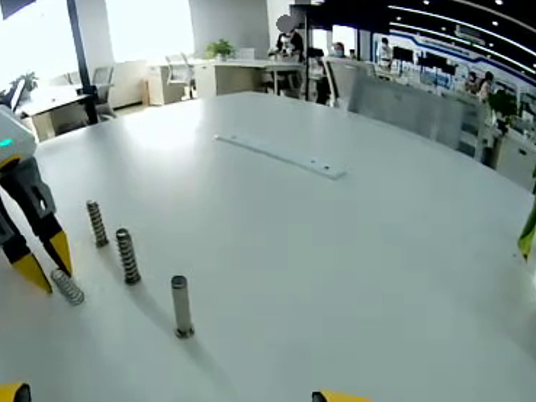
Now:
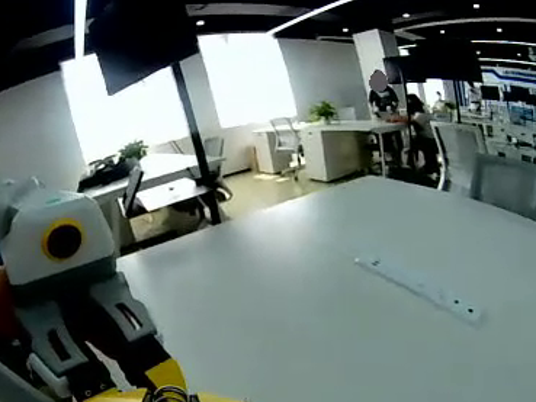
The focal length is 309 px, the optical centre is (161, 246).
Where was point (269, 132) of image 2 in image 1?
[163, 67]
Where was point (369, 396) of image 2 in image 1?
[229, 217]
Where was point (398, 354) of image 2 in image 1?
[258, 191]
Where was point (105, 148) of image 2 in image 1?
out of view
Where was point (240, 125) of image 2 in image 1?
[134, 60]
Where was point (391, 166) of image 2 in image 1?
hidden
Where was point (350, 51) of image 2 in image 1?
out of view
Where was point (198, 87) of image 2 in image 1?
[96, 22]
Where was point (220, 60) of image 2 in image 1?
out of view
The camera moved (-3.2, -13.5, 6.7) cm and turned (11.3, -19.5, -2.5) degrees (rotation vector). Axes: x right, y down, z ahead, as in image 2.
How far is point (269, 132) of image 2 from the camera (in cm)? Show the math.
Same point in image 1: (163, 67)
Lens distortion: too large to triangulate
Depth by eye ≈ 422.3 cm
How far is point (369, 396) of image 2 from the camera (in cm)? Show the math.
Same point in image 1: (229, 217)
Lens distortion: too large to triangulate
Depth by eye ≈ 26.8 cm
